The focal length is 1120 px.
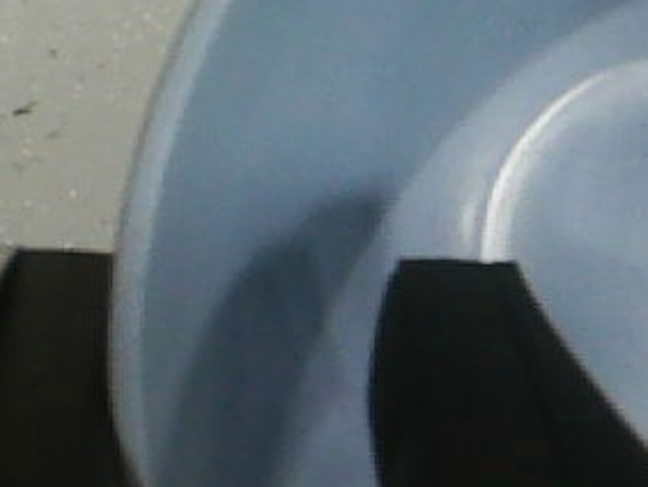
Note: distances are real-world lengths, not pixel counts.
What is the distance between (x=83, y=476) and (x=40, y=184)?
0.076m

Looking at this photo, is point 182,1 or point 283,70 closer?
point 283,70

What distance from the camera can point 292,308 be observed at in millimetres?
125

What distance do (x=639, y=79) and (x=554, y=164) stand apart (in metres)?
0.015

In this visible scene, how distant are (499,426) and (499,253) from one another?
2.19 inches

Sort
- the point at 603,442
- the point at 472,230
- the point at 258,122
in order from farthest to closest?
the point at 472,230, the point at 258,122, the point at 603,442

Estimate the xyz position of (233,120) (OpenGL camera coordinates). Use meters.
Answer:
(-0.009, 0.012, -0.107)

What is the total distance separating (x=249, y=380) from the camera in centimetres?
11.8

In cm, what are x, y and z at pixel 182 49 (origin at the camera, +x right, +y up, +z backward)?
(-1.3, 1.7, -9.8)

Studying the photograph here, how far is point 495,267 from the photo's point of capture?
0.372 ft

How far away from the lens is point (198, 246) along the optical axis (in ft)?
0.353

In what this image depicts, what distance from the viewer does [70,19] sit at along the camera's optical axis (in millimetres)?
152

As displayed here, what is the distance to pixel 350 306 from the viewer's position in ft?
0.439

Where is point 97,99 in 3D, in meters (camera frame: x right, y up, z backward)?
(-0.031, 0.020, -0.154)

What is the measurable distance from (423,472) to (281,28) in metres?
0.042

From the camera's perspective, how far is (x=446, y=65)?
133mm

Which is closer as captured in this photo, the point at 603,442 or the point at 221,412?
the point at 603,442

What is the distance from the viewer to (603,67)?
0.143 metres

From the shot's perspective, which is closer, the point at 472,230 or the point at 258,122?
the point at 258,122

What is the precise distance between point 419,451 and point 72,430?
0.092 ft

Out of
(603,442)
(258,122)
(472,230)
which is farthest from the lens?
(472,230)

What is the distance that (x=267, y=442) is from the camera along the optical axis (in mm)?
121

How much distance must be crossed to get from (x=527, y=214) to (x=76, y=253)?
6.2 cm
